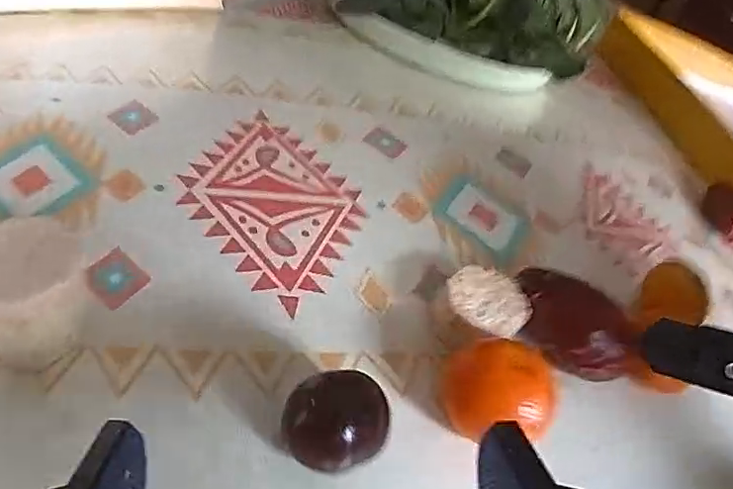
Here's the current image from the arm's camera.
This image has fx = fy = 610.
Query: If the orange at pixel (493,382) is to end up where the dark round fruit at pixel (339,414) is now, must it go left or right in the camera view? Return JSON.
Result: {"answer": "left"}
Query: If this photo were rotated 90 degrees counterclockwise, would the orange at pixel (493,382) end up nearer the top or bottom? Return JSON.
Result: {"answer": "top"}
